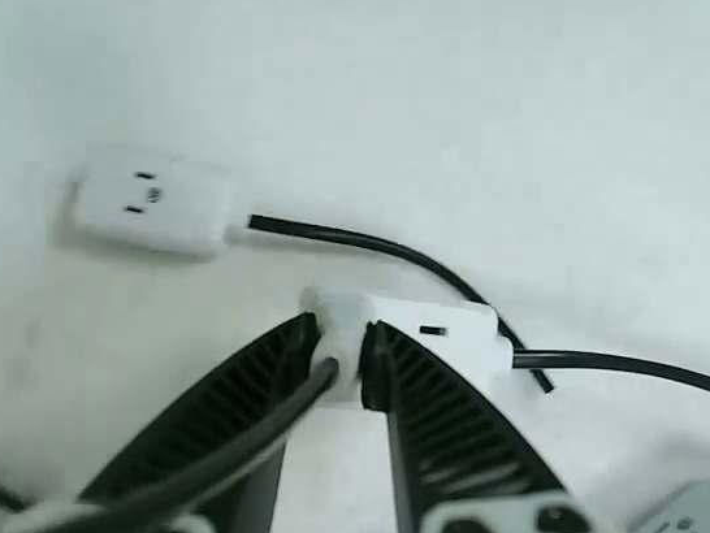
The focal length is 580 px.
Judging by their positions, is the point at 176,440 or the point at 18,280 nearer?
the point at 176,440

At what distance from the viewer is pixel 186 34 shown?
0.24 meters

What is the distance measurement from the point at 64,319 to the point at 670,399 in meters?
0.23

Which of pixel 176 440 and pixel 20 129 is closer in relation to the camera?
pixel 176 440

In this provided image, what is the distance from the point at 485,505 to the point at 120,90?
217 millimetres

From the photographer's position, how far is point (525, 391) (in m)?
0.22

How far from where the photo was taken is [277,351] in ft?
0.41

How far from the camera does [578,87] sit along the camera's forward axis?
25.2 cm

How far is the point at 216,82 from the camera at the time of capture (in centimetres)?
24.0

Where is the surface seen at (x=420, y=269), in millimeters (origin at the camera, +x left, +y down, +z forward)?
(-25, 1, 226)

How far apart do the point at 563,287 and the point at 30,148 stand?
212mm

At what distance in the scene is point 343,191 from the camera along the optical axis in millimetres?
232

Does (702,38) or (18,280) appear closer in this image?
(18,280)

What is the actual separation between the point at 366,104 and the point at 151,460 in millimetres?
182

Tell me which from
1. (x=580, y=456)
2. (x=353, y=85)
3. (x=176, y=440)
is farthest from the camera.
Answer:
(x=353, y=85)

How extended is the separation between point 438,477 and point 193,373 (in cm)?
14.2

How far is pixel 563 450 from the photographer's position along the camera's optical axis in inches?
8.38

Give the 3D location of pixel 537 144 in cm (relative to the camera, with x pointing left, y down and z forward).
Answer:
(-7.6, -5.1, 24.4)

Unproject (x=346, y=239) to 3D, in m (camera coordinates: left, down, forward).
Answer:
(0.003, -0.010, 0.222)

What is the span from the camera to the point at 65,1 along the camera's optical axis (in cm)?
24.4

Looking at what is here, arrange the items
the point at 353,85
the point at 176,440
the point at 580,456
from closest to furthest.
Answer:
the point at 176,440 → the point at 580,456 → the point at 353,85

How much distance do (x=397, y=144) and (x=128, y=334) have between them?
12.6 cm

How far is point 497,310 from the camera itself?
224 millimetres
